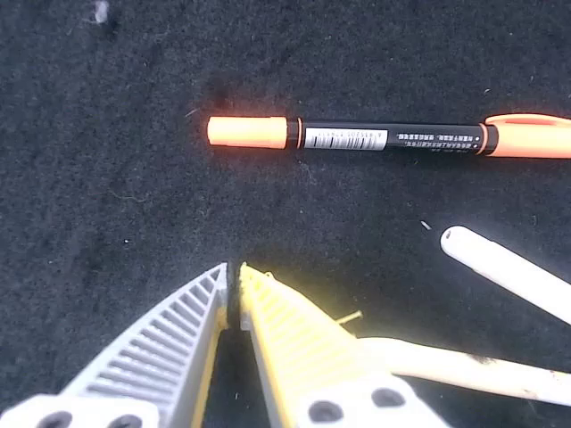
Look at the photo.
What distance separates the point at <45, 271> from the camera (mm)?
roughly 149 millimetres
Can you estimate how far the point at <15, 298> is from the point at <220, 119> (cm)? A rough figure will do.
roughly 10 centimetres
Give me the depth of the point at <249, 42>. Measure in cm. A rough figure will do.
roughly 16 centimetres
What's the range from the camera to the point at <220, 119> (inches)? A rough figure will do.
roughly 6 inches
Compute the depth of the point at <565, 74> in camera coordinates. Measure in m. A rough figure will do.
roughly 0.16 metres
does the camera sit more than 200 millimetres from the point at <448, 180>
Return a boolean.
false
